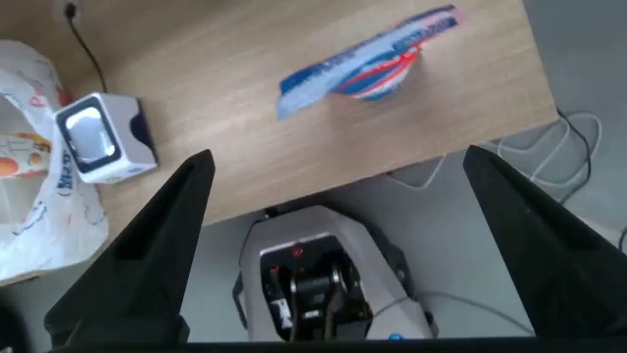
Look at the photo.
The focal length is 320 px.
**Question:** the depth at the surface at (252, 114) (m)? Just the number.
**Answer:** 0.442

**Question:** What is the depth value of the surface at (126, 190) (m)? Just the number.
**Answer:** 0.506

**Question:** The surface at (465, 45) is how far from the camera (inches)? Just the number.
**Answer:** 14.5

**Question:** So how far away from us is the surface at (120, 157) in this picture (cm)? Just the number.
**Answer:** 43.3

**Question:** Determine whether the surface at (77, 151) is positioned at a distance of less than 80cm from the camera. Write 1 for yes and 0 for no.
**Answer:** 1

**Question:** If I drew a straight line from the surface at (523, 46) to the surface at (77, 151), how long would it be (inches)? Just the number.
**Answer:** 23.2

